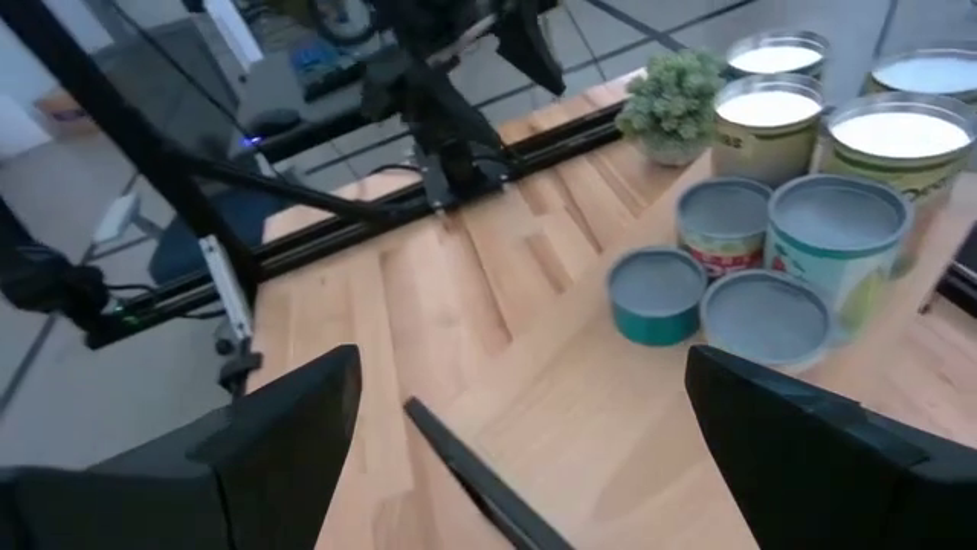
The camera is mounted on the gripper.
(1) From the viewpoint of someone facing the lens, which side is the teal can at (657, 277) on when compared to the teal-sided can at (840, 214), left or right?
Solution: right
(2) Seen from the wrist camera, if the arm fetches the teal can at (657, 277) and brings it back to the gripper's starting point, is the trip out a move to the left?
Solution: no
